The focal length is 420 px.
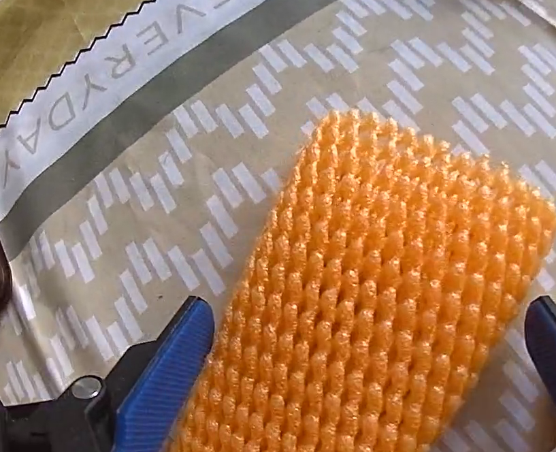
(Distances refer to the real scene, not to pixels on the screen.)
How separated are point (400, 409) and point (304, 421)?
0.025m

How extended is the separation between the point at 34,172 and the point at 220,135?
0.303ft

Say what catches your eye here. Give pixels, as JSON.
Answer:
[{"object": "orange foam net", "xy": [365, 351]}]

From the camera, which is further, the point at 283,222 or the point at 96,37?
the point at 96,37

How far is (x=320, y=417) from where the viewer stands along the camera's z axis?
0.325 feet

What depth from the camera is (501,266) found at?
3.76 inches

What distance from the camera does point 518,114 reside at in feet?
0.421

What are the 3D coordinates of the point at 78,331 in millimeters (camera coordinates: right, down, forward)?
(-76, 40, 141)

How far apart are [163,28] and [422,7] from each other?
4.56 inches

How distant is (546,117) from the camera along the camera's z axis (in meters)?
0.126

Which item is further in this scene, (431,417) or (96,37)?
(96,37)

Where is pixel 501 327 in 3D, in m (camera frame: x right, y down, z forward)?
(0.057, 0.028, 0.096)

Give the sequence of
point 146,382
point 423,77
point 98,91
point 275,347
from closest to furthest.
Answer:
point 146,382
point 275,347
point 423,77
point 98,91

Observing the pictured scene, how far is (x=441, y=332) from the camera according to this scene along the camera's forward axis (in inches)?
3.76

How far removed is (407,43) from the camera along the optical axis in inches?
5.73

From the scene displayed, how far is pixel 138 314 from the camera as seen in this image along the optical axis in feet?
0.451

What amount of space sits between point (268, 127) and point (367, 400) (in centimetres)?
9.6

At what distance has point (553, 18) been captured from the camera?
5.35 inches
